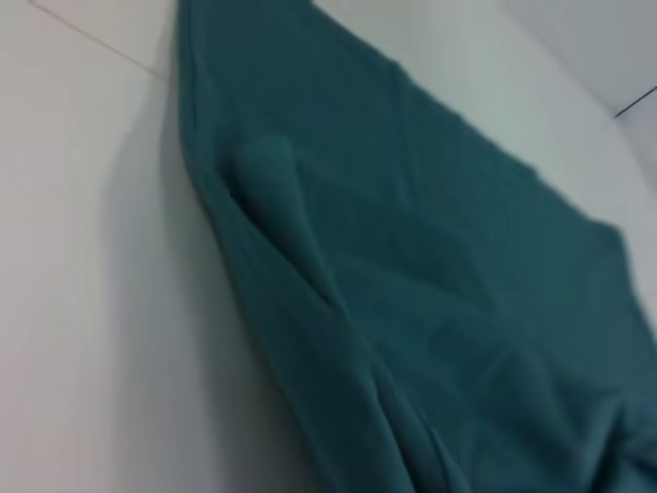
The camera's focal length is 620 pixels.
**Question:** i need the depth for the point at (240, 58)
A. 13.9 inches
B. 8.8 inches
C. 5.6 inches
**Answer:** A

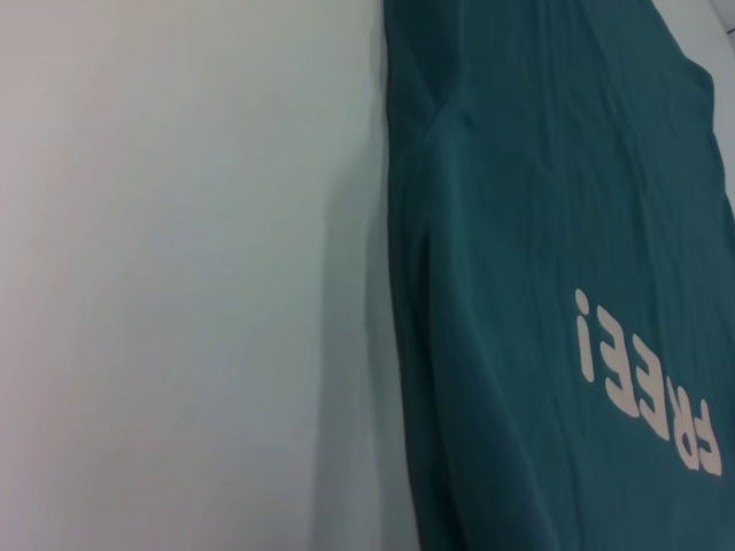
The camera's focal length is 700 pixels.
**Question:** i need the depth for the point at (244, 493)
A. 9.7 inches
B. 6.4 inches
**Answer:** B

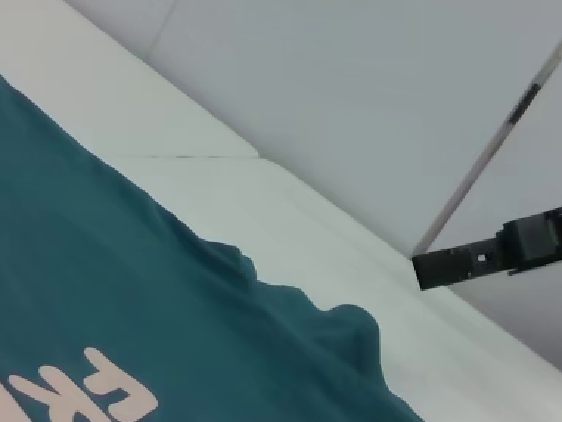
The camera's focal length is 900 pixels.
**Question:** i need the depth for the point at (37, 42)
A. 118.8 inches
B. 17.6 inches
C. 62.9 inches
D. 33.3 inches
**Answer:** D

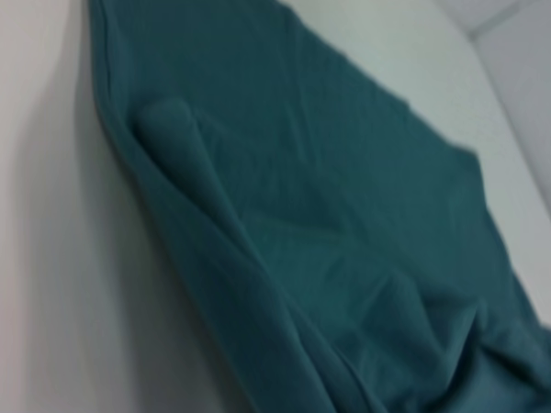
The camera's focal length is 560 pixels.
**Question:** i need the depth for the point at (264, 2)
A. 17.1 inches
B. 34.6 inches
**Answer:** A

